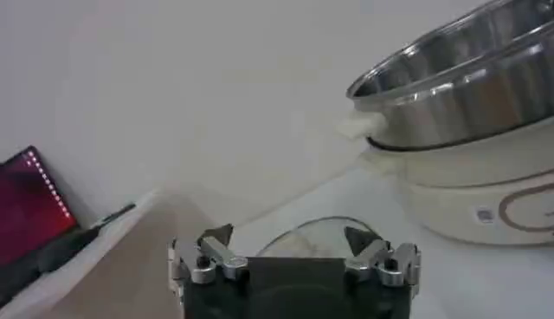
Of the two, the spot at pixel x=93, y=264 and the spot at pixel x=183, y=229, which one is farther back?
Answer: the spot at pixel x=183, y=229
